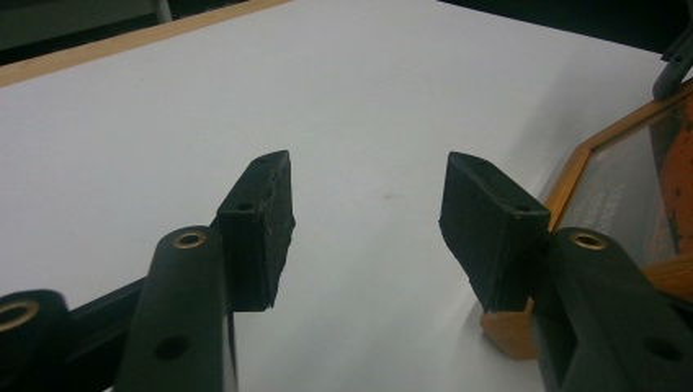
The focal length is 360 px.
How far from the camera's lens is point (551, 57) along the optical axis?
417mm

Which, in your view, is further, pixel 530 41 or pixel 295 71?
pixel 530 41

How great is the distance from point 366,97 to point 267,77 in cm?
9.9

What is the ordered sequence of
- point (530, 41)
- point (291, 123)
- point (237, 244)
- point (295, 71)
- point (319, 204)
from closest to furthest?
1. point (237, 244)
2. point (319, 204)
3. point (291, 123)
4. point (295, 71)
5. point (530, 41)

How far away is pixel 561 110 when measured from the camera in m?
0.327

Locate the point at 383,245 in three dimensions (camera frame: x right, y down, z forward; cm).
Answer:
(2.0, 2.8, 19.8)

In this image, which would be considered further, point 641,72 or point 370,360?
point 641,72

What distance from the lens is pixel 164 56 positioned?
14.36 inches

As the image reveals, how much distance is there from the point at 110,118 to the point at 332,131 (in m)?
0.175

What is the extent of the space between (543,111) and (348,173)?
0.206 m

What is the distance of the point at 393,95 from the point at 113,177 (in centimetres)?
23.3

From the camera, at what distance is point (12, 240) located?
18.7cm

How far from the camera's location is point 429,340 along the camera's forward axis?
0.160 m

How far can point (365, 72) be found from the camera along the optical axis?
36.1 cm

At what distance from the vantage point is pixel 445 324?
0.166 metres

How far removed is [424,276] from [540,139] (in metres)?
0.180

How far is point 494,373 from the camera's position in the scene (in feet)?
0.495

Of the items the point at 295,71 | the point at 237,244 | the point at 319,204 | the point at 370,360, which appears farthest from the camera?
the point at 295,71

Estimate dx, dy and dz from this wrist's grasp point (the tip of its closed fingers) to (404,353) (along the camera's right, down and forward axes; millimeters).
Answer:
(21, 74, 48)

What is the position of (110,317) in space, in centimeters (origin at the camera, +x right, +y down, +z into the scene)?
(-4.4, 2.3, 6.6)

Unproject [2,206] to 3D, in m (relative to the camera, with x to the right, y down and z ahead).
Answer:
(-0.199, 0.006, 0.204)

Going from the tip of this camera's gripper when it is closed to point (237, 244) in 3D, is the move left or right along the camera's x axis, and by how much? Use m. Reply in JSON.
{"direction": "left", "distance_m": 0.029}

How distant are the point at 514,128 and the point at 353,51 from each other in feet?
0.646

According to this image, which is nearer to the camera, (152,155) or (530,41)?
(152,155)

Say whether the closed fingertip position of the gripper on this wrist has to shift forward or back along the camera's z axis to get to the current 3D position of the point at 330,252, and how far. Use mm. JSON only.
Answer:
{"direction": "forward", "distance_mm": 86}

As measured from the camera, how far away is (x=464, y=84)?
1.165 feet

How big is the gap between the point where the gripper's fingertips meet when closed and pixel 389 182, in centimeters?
13.3
